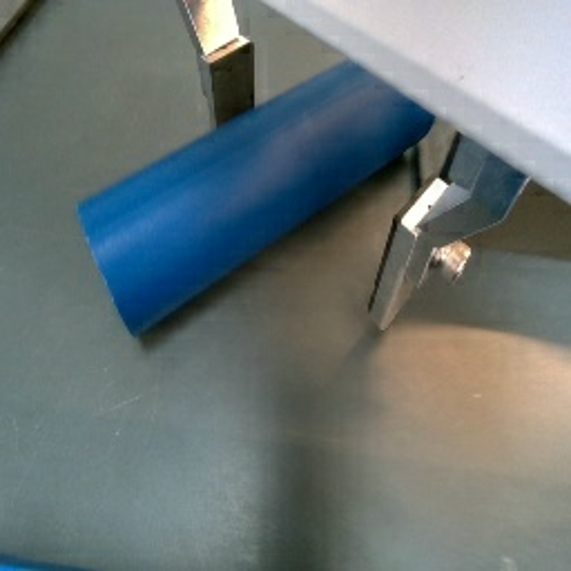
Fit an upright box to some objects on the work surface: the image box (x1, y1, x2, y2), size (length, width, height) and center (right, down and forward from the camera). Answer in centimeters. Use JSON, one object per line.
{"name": "blue cylinder", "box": [78, 62, 433, 335], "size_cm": [14.0, 3.0, 3.9], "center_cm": [-0.3, -3.1, 14.4]}

